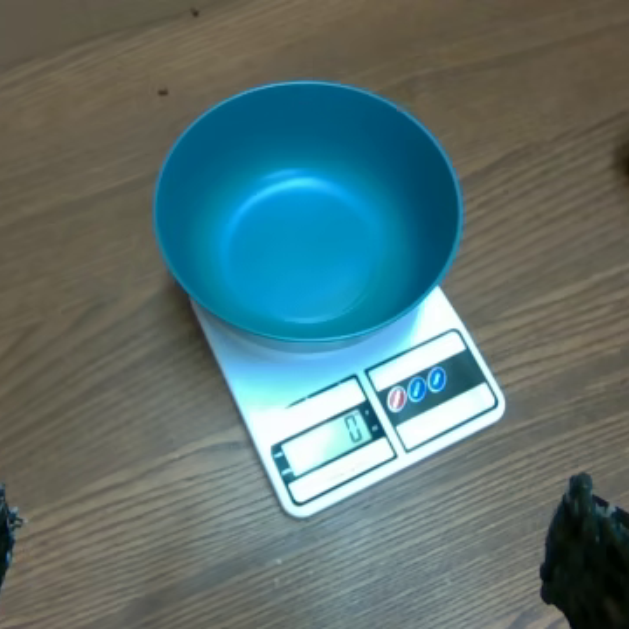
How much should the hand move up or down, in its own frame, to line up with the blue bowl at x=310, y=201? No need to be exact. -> The up/down move of the end effector in its own frame that lines it up with the blue bowl at x=310, y=201 is 3 centimetres down.
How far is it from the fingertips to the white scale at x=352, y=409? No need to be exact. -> Around 25 centimetres, I'd say.
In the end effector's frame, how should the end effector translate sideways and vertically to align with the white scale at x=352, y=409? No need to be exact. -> Go 4 centimetres to the right and 13 centimetres down.
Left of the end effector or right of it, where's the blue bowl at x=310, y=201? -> The answer is right.
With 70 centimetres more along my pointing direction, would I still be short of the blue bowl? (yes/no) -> No
